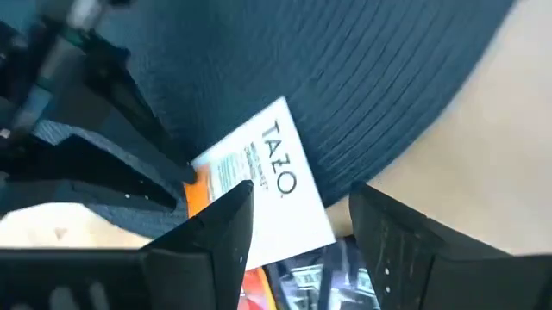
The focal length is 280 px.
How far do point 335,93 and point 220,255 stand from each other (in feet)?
0.264

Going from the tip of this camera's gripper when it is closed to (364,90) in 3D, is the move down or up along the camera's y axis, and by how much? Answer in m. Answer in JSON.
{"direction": "up", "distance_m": 0.044}

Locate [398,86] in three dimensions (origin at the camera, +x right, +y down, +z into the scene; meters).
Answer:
(0.047, -0.026, 0.105)

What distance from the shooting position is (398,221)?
0.241 feet

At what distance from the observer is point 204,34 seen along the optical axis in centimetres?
14.2

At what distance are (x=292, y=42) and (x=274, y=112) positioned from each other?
31mm

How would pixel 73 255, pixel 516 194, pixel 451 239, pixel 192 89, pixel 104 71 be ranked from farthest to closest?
pixel 192 89 > pixel 104 71 > pixel 516 194 > pixel 451 239 > pixel 73 255

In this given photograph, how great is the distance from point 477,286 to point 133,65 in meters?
0.188

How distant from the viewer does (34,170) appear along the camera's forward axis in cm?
11.9

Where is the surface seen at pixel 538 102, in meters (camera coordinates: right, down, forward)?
(0.086, -0.017, 0.090)

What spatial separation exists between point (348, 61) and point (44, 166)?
0.140m

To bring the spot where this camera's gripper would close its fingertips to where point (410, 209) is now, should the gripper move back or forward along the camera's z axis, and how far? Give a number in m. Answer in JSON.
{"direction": "back", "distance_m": 0.028}

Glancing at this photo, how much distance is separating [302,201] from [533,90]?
0.088 m

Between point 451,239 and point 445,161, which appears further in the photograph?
point 445,161

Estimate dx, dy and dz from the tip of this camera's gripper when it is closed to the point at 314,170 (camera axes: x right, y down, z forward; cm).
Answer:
(0.7, -1.2, 1.3)

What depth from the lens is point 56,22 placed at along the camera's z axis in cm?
10.2

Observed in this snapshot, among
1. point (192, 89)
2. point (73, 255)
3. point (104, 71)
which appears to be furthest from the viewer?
point (192, 89)

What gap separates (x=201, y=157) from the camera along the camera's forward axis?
147 mm

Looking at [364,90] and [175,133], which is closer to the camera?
[364,90]

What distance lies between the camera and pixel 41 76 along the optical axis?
0.315ft

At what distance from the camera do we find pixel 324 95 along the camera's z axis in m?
0.117

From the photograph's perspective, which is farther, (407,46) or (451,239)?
(407,46)

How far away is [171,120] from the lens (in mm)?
159

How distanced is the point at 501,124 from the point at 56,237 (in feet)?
1.008

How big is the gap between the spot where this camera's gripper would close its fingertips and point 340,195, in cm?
2.1

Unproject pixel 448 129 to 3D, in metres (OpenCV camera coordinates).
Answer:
(0.064, -0.009, 0.102)

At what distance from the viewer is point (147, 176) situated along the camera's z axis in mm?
166
